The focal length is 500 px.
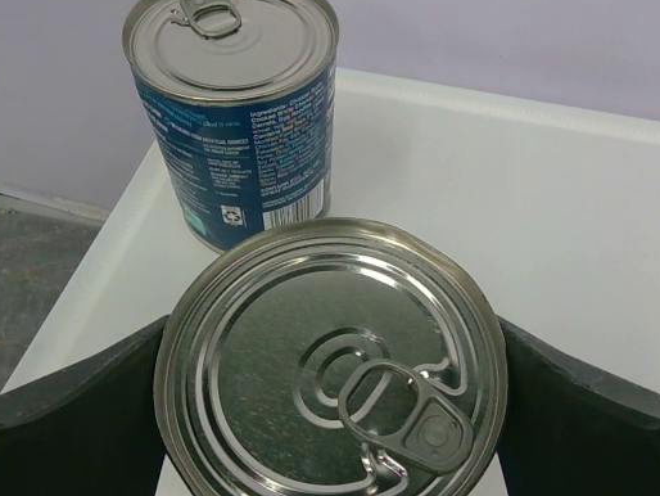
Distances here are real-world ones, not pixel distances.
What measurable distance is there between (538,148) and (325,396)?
10.15 inches

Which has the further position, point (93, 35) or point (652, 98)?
point (93, 35)

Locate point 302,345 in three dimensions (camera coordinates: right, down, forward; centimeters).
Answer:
(-0.7, 2.3, 11.8)

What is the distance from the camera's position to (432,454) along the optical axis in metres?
0.102

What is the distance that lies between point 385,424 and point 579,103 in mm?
347

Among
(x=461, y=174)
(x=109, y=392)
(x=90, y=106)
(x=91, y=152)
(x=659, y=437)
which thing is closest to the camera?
(x=659, y=437)

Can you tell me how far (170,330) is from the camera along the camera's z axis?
0.390 ft

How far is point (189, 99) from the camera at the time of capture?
18.5 centimetres

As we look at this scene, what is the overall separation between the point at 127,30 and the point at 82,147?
0.418 meters

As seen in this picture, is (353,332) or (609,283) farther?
(609,283)

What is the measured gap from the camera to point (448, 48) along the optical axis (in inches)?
14.34

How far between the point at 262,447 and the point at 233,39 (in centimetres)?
16.8

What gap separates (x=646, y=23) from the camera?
32.2cm

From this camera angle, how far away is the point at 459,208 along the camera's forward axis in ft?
0.948

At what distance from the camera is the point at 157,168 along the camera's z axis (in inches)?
12.06

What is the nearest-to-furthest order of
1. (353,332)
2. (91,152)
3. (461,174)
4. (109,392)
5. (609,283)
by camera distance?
(109,392) < (353,332) < (609,283) < (461,174) < (91,152)

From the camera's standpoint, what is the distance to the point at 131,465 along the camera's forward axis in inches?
4.21

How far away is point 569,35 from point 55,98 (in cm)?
47.3

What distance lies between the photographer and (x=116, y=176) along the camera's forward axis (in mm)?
601

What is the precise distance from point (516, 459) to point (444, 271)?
0.152 feet

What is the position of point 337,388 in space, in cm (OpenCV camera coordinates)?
(0.2, 3.2, 11.3)

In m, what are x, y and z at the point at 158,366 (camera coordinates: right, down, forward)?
(-0.040, 0.028, 0.115)

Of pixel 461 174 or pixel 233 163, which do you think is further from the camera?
pixel 461 174
